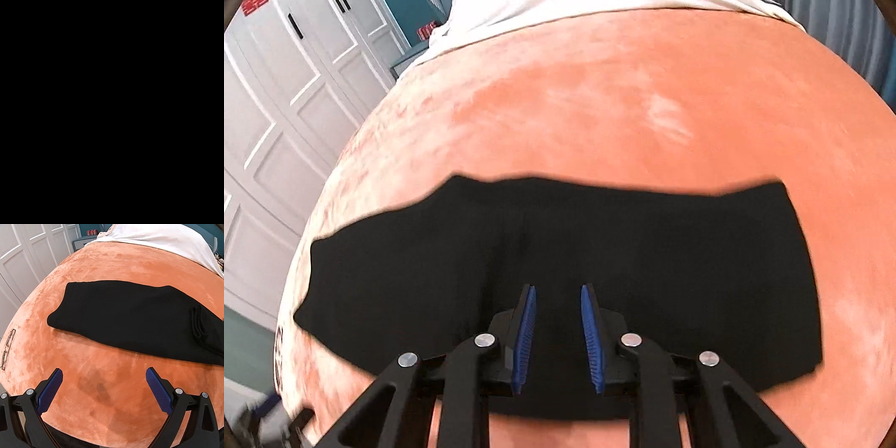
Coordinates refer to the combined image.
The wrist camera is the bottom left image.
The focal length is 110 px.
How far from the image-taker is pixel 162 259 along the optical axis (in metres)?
0.476

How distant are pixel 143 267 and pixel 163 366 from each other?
427 millimetres

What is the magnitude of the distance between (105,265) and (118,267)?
0.060m

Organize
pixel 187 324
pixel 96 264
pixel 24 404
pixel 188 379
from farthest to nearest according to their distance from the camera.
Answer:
pixel 96 264 > pixel 187 324 > pixel 188 379 > pixel 24 404

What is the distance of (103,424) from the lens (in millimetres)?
140

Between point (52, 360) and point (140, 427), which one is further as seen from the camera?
point (52, 360)

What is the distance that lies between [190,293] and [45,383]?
1.596ft

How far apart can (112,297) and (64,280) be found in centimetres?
23.9

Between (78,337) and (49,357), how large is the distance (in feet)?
0.259

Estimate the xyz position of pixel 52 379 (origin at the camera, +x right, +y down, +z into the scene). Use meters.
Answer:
(-0.056, 0.041, 0.084)

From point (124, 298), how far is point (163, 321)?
0.114 metres

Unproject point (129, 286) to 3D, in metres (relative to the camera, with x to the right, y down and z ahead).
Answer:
(0.052, -0.143, 0.286)

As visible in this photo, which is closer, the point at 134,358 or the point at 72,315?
the point at 134,358

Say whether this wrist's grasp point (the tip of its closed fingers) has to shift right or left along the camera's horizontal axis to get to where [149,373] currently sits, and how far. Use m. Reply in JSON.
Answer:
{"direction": "right", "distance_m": 0.051}

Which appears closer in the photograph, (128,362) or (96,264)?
(128,362)

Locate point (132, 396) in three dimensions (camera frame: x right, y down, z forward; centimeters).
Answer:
(3.8, 10.6, 16.3)

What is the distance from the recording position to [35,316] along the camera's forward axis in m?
0.265

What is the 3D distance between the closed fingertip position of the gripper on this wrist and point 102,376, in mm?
64

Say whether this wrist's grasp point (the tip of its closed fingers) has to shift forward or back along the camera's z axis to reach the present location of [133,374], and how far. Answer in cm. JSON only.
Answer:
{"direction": "forward", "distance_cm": 5.5}

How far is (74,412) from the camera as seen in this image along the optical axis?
0.148 m

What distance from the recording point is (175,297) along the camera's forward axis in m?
0.263

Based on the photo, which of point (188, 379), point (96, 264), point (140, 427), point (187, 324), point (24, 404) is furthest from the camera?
point (96, 264)

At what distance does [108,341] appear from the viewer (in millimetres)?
212

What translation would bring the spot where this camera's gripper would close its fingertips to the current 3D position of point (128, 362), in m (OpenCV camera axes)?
(0.040, 0.010, 0.068)

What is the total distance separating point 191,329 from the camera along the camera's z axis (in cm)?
21.8

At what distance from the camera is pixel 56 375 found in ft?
0.308

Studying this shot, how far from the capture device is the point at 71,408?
151mm
